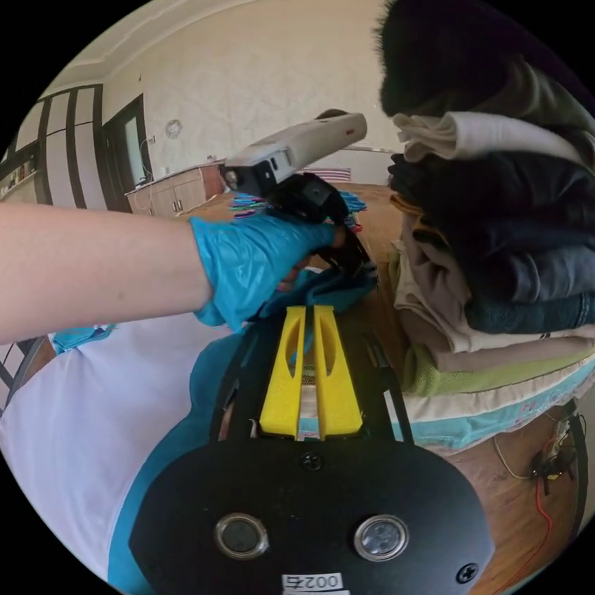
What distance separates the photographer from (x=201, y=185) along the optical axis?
176.8 cm

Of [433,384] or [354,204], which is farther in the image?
[354,204]

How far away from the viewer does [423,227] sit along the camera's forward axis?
190 mm

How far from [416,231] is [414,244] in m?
0.094

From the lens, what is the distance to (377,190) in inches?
60.25

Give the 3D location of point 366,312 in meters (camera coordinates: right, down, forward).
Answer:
(0.116, 0.024, 0.317)

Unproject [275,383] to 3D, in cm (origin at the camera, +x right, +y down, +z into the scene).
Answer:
(-0.9, 3.3, 7.1)

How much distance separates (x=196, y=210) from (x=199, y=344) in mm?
1511

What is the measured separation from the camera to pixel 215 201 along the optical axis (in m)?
1.600

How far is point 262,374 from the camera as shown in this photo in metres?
0.075

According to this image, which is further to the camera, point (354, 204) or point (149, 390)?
point (354, 204)

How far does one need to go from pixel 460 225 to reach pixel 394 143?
241.0 cm

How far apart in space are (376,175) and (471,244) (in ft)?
7.634

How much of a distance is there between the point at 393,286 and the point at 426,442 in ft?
0.886

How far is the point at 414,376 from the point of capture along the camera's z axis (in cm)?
19.5

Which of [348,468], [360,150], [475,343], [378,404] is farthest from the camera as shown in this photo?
[360,150]

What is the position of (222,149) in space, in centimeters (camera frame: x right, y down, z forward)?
(-90.9, -174.5, 187.0)

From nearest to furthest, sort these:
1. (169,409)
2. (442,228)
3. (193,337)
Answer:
(442,228)
(169,409)
(193,337)

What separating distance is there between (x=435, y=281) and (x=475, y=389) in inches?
6.53

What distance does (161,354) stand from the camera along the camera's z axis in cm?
24.2

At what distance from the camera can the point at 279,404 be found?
0.063 m

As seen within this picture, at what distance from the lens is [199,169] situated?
167.3 cm

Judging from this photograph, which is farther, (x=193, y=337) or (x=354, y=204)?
(x=354, y=204)
